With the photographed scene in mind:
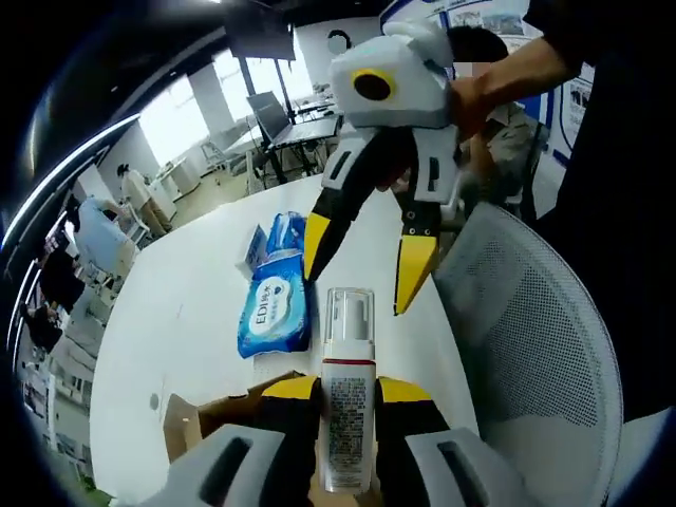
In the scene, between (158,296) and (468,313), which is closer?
(468,313)

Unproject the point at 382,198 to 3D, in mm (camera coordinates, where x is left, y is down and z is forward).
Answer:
(-86, -191, 523)

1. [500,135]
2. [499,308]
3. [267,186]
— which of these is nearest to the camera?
[499,308]

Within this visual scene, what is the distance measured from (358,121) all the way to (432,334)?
0.911ft

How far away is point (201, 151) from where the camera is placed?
9.869 feet

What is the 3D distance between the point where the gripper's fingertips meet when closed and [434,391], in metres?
0.195

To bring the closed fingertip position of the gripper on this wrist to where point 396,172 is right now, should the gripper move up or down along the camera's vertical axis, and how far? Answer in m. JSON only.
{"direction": "up", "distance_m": 0.135}

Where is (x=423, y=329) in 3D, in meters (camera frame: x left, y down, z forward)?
(-0.108, 0.078, 0.304)

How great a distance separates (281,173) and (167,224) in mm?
2914

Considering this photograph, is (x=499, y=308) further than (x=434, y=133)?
Yes

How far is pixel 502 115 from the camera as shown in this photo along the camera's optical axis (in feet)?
1.577

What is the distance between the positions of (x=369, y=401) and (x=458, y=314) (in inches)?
10.42

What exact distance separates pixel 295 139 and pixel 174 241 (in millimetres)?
618

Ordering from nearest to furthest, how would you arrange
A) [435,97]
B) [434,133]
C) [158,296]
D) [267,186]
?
[435,97] < [434,133] < [158,296] < [267,186]

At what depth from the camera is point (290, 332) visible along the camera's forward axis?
0.301m

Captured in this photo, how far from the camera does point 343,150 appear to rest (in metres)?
0.147

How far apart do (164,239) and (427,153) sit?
3.462 feet

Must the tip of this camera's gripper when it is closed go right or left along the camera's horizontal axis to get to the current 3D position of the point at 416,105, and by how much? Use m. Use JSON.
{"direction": "right", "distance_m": 0.043}

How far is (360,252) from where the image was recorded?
1.380 feet

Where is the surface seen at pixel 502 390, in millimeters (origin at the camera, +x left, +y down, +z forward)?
(-200, 149, 210)

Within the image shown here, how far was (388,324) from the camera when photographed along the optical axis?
321 millimetres

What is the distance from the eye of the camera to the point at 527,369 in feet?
0.598

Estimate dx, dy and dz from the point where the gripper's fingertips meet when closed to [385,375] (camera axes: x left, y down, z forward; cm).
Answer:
(-5.2, 8.4, 15.1)

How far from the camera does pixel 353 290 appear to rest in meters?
0.127

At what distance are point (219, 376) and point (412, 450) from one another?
15.01 inches

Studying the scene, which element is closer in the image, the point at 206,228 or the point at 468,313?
the point at 468,313

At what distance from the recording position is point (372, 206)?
0.509m
